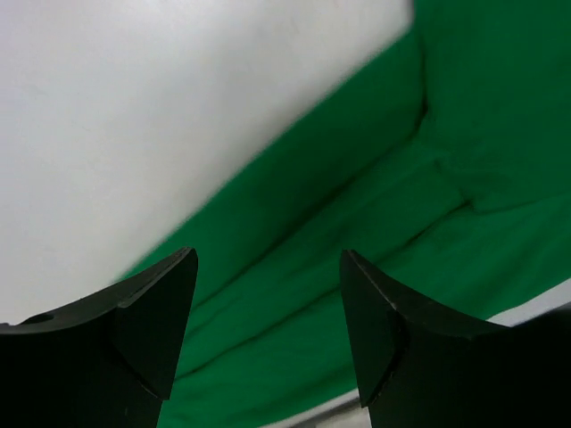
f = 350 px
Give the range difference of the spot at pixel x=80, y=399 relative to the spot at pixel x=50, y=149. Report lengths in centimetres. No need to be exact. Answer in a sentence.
That's about -15 cm.
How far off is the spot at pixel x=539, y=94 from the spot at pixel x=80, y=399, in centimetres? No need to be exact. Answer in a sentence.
My estimate is 24 cm.
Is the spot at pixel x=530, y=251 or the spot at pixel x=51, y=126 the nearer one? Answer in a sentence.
The spot at pixel x=51, y=126 is nearer.
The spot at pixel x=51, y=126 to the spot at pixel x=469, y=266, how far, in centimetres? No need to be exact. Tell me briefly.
Best guess: 29 cm.
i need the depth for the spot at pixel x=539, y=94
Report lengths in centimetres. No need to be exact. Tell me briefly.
19 cm from the camera.
